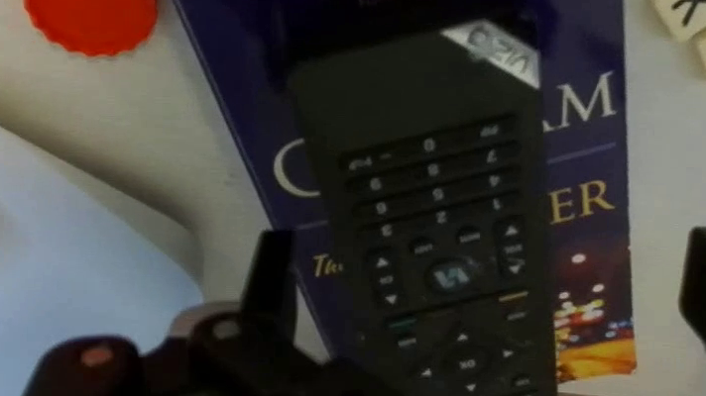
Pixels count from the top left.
Prompt: From the camera's point of view, is the point at (503, 52) or the point at (435, 301) farther away?
A: the point at (503, 52)
B: the point at (435, 301)
Response: B

Prompt: From the camera's point of view, is the point at (191, 260) or the remote near (426, 200) farther away?
A: the remote near (426, 200)
B: the point at (191, 260)
Response: B

Prompt: From the camera's point of view, is the point at (575, 111) or the point at (703, 84) farther away?
A: the point at (575, 111)
B: the point at (703, 84)
Response: B

Prompt: From the camera's point of view, is the point at (126, 330) or the point at (591, 199) farther away?
A: the point at (126, 330)
B: the point at (591, 199)
Response: B

Prompt: In three-dimensional space, how far apart are the remote near (426, 200) and the point at (435, 301)?
A: 1.5 inches
B: 0.8 inches
Response: A

Prompt: Kindly provide the distance between the point at (503, 52) and the point at (703, 84).
A: 4.3 inches
B: 13.9 inches
C: 6.4 inches
D: 9.4 inches
Response: A

